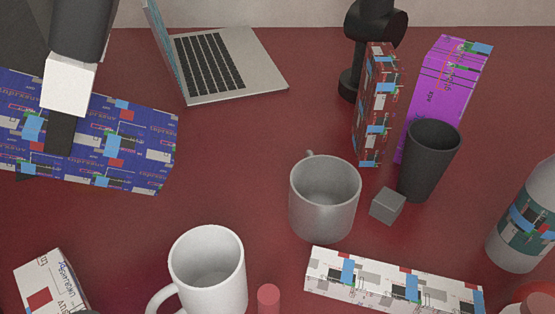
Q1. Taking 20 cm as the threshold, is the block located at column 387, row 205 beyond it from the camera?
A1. yes

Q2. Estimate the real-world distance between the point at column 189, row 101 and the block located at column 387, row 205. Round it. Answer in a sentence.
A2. The point at column 189, row 101 and the block located at column 387, row 205 sit about 41 cm from each other.

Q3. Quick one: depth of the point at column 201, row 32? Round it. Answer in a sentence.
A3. The distance between the lens and the point at column 201, row 32 is 92 cm.

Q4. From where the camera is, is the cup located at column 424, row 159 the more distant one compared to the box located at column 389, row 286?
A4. yes

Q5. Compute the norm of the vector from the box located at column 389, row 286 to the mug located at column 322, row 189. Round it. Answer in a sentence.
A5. The distance of the box located at column 389, row 286 from the mug located at column 322, row 189 is about 17 cm.

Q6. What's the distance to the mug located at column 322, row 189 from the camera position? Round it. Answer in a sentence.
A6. Judging by eye, the mug located at column 322, row 189 is 54 cm from the camera.

